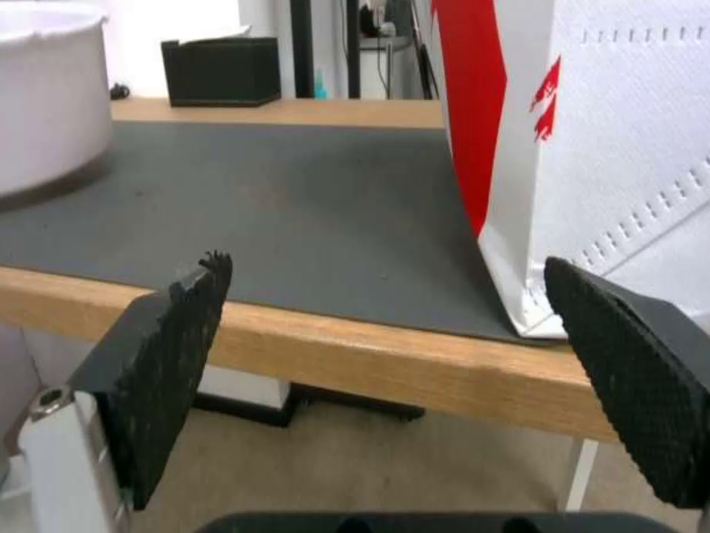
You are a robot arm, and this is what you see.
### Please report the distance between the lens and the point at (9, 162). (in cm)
34.1

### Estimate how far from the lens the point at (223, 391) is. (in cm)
126.3

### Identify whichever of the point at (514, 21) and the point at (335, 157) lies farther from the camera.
point at (335, 157)

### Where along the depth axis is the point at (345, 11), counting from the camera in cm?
144.2

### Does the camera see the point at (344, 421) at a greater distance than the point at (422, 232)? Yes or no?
Yes

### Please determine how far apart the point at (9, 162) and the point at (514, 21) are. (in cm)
42.4

